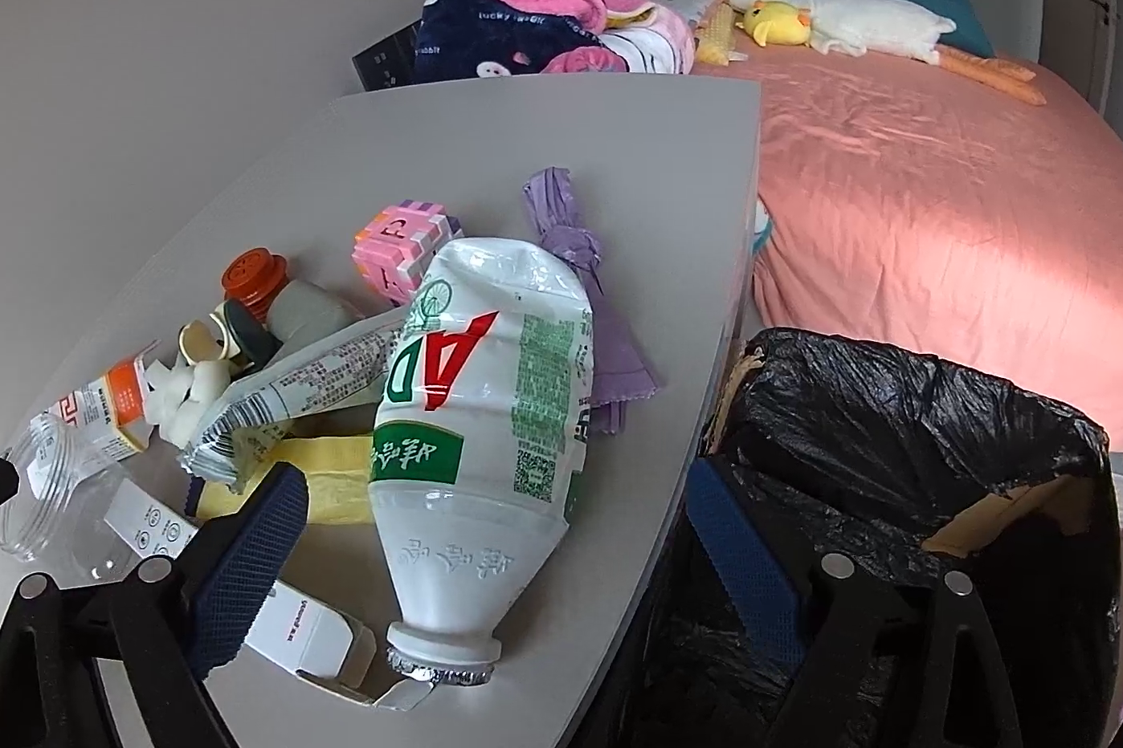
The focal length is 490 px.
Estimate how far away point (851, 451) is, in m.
0.278
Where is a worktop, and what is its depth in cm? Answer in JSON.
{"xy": [494, 151], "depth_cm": 33.3}
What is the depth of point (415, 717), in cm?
11.8
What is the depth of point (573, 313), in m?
0.165
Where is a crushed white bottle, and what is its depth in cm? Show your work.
Position in the image: (486, 416)
Endpoints: (371, 451), (581, 473)
Span in pixels = √((581 - 371)² + (473 - 451)²) = 211 px
Real span ≈ 6.2 cm
Distance from the camera = focal length × real span / span in pixels = 490 × 6.2 / 211 = 14.4 cm
